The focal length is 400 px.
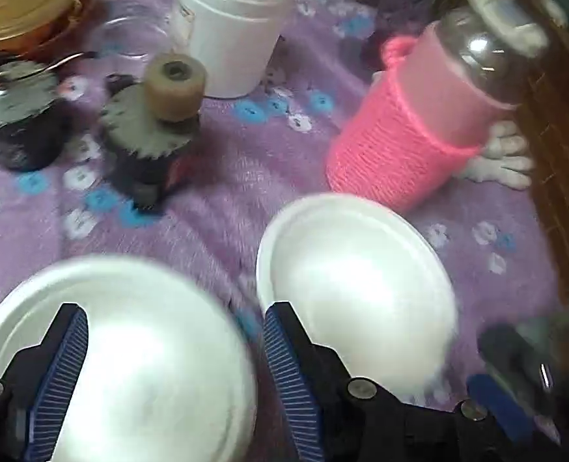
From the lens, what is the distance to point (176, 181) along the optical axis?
9.55 inches

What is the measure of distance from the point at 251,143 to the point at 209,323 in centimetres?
15.7

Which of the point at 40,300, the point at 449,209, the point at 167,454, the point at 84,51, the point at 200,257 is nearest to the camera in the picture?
the point at 40,300

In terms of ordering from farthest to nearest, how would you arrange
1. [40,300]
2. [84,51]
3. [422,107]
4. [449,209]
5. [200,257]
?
[449,209]
[84,51]
[200,257]
[422,107]
[40,300]

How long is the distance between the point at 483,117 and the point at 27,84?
265mm

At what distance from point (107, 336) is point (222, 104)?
0.20 m

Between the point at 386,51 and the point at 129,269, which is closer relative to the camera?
the point at 129,269

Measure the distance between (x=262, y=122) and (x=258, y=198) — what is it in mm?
71

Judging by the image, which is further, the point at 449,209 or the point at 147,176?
the point at 449,209

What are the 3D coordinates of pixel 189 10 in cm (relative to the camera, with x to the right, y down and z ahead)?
(-5.6, -14.8, 23.5)

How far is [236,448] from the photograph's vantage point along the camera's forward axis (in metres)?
0.17

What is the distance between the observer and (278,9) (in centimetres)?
24.0

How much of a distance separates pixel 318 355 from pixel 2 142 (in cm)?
21.4

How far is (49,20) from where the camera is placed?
8.81 inches

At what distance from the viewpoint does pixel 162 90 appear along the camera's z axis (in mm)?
181

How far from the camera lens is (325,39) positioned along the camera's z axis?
1.276 feet

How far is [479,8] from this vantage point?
6.53 inches

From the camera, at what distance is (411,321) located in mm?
249

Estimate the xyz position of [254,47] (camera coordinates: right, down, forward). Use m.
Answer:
(-0.016, -0.129, 0.263)

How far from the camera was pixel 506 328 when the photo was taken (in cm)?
31.0

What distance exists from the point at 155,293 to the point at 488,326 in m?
0.27

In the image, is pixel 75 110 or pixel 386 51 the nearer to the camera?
pixel 386 51

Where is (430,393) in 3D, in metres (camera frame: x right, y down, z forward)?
(0.113, 0.116, 0.265)
